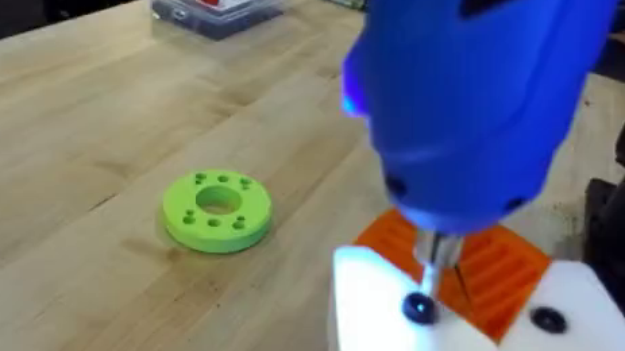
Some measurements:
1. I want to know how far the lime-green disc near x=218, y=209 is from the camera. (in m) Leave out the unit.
0.412
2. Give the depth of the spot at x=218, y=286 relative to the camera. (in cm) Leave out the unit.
35.5
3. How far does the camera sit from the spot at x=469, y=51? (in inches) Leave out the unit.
3.2
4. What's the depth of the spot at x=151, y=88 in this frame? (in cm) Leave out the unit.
57.4
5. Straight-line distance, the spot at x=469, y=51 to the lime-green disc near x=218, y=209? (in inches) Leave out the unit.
13.8
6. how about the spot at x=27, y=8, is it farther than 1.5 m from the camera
yes
